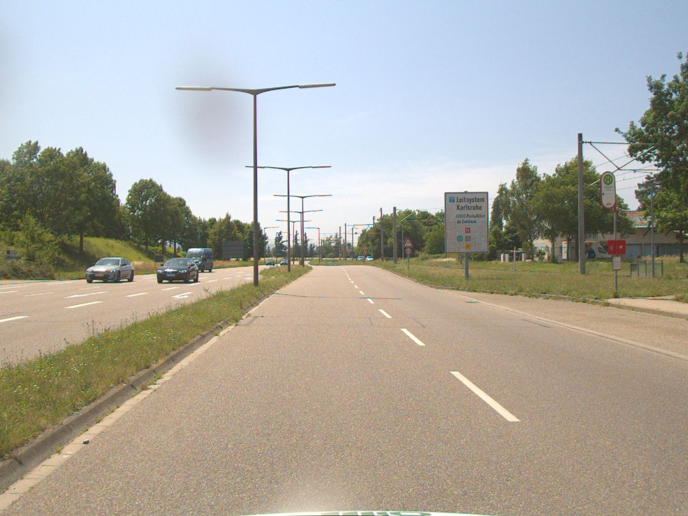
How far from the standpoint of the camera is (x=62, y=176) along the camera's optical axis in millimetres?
64585

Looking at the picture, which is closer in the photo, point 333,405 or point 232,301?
point 333,405

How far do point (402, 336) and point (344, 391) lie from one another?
6055mm

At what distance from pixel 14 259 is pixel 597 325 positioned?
41.9 meters

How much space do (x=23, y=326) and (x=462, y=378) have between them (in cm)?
1034

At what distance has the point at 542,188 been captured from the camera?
3136 inches

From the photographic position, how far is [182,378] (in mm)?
8904

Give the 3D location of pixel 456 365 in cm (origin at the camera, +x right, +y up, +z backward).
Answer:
(165, -150, -1021)

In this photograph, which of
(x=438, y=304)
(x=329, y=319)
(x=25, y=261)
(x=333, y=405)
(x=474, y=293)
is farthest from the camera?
(x=25, y=261)

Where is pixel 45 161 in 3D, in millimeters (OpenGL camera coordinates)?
(-27650, 8552, -64119)

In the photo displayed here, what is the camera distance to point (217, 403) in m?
7.42

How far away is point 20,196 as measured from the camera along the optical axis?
6298 centimetres

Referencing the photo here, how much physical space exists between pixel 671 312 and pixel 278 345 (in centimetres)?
1115

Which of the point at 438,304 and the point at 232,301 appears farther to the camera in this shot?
the point at 438,304

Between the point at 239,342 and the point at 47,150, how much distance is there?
60769 millimetres

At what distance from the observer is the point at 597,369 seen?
10038mm

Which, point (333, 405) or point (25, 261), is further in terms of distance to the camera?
point (25, 261)

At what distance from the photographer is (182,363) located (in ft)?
33.5

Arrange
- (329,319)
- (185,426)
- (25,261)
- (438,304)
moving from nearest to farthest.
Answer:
(185,426), (329,319), (438,304), (25,261)

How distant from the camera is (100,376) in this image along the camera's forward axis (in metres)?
7.71

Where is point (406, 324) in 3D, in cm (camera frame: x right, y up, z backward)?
(150, -152, -1676)

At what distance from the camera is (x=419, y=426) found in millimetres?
6460

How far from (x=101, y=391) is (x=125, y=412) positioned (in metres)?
0.42
